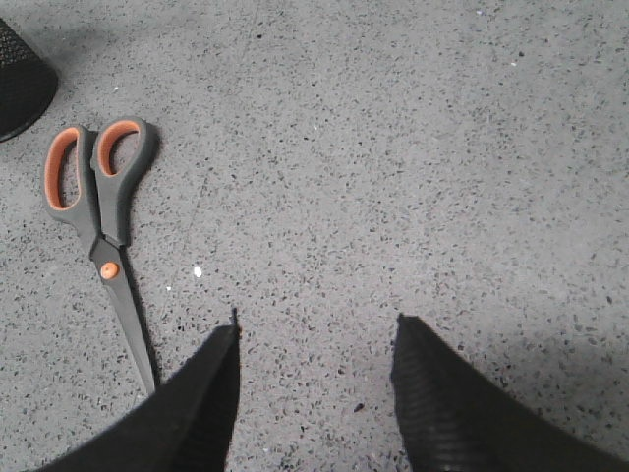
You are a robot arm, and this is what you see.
the scissors seen at x=99, y=211 L/R of the fingertips: left
the scissors seen at x=99, y=211 forward offset from the gripper tips along the gripper's axis: 18.4 cm
